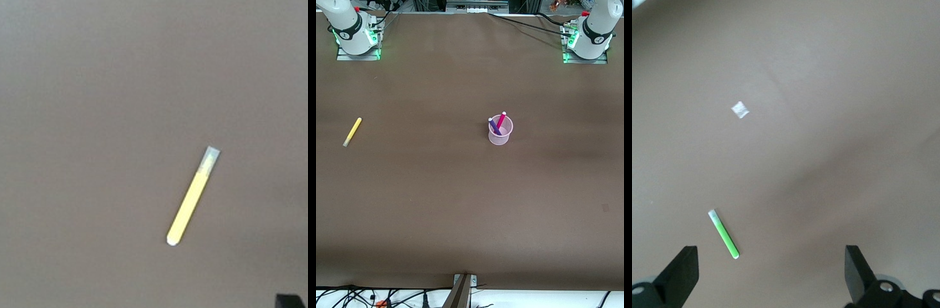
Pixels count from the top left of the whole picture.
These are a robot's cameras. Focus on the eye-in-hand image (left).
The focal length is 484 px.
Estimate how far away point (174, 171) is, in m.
0.595
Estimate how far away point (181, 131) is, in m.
0.588
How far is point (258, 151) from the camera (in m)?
0.590
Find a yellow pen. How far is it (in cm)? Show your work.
Position in the image: (192, 196)
Opposite edges: (171, 244), (214, 149)
Size in the image = √((214 - 171)² + (244 - 149)²) = 104 px
True size ≈ 13.2 cm
Depth = focal length · true size / size in the image = 484 · 13.2 / 104 = 61.4 cm
